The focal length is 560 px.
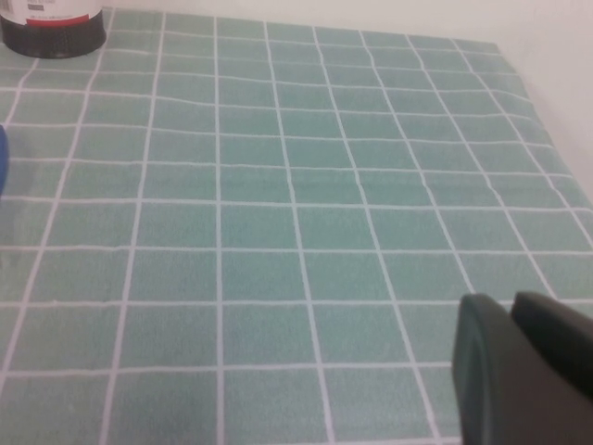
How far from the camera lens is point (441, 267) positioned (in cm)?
33.7

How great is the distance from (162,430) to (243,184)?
0.174 metres

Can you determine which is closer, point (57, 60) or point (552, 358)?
point (552, 358)

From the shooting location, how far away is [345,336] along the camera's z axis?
0.290 meters

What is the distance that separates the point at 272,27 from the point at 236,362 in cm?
38.0

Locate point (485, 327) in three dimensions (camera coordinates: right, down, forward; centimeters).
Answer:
(3.5, 1.8, 10.1)

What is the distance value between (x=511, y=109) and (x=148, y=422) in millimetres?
402

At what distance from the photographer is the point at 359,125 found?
43.9cm

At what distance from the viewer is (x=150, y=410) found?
9.69 inches

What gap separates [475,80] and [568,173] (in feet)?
0.456

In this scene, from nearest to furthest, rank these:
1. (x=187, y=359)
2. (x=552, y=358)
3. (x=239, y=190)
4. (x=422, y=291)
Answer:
(x=552, y=358), (x=187, y=359), (x=422, y=291), (x=239, y=190)

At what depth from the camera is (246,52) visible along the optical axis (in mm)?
502

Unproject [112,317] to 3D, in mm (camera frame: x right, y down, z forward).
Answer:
(-87, 44, 278)

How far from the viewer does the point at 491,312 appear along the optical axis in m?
0.105

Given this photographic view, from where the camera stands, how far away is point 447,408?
26.9 centimetres

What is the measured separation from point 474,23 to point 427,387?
1.410 feet

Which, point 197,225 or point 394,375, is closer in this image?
point 394,375

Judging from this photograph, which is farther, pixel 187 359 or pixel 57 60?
pixel 57 60

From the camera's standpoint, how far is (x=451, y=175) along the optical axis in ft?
1.335

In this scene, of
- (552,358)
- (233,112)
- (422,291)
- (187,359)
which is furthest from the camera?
(233,112)

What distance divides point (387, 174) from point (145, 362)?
0.218 metres

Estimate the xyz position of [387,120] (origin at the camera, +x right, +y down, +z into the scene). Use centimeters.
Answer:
(8.0, -8.7, 45.0)

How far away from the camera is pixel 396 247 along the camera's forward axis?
344 millimetres
